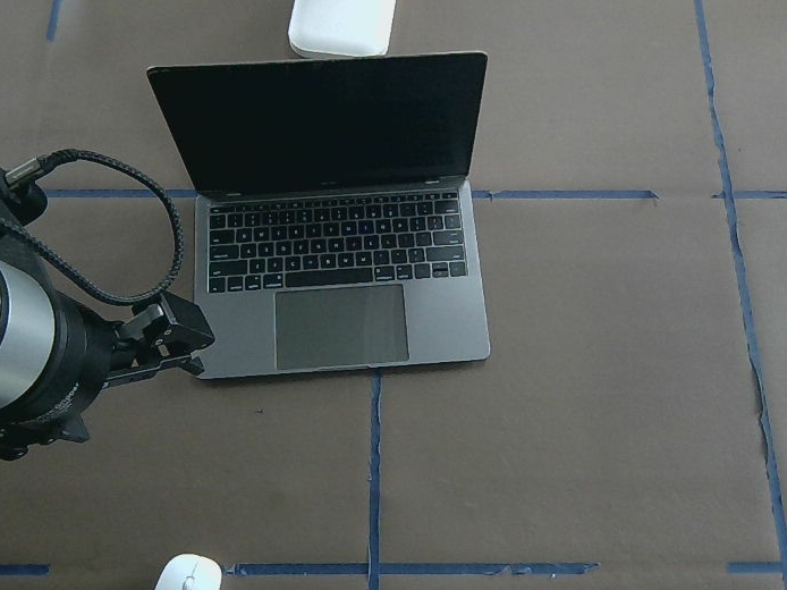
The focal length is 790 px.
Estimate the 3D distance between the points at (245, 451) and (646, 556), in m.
0.40
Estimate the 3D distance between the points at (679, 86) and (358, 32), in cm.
39.0
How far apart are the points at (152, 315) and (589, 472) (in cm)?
49.8
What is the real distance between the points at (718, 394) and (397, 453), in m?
0.34
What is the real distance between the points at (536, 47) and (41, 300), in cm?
74.6
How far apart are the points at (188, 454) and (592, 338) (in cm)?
43.2
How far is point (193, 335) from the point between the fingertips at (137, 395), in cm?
9.9
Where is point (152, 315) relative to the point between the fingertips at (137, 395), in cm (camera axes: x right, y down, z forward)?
3.9, -5.9, -9.4
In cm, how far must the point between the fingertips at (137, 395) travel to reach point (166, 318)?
12.0
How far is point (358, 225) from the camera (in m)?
0.87
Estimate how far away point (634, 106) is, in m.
0.94
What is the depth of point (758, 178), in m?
0.90
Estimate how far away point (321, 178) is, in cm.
89.4
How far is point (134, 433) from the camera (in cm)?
79.8
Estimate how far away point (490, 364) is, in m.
0.83
